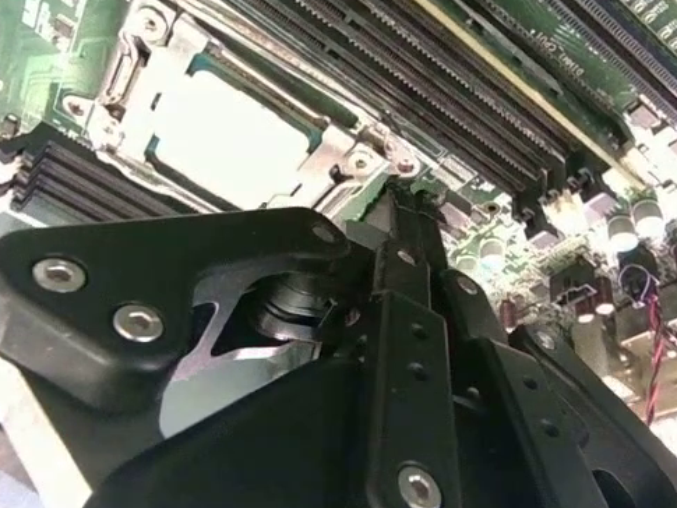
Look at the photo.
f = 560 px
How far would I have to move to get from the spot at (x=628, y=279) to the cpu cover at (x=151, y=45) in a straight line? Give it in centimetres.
16.0
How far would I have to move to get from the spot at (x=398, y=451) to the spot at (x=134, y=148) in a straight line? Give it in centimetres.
15.0
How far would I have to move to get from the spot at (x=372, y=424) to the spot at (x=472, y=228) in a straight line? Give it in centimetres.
12.7
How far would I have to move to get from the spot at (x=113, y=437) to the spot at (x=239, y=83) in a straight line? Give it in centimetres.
11.2
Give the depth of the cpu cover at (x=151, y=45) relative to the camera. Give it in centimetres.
15.3
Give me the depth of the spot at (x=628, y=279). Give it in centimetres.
17.3
